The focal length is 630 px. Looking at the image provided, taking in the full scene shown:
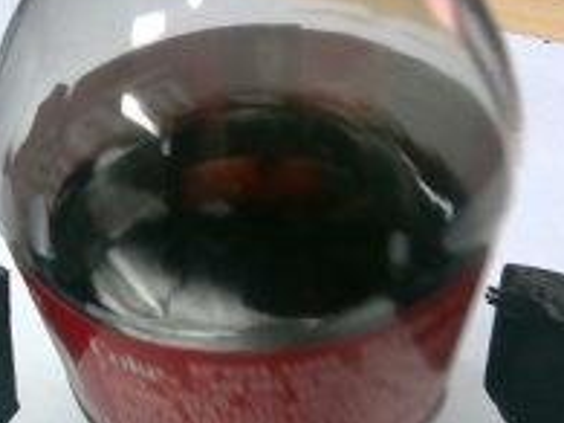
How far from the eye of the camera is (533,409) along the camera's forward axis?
8.8 centimetres

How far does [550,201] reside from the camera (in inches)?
8.87

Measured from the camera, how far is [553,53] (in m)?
0.297

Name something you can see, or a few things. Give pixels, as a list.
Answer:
- small cola bottle (253, 276)

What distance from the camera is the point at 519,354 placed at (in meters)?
0.091

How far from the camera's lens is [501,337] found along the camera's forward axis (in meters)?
0.095

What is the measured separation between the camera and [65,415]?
16.3cm

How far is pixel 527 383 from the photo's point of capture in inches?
3.51
